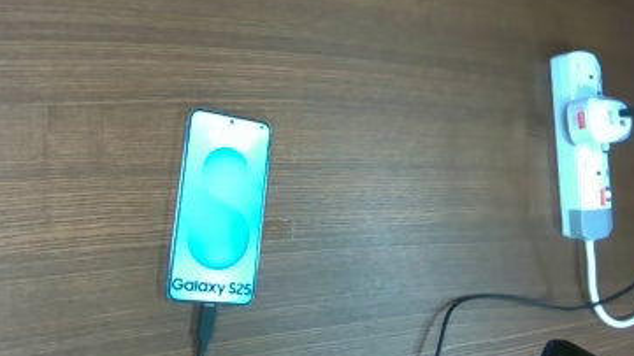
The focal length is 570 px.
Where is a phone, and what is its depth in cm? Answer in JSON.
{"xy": [223, 172], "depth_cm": 44.5}
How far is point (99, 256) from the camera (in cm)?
40.2
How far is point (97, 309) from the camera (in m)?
0.40
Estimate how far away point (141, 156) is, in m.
0.42
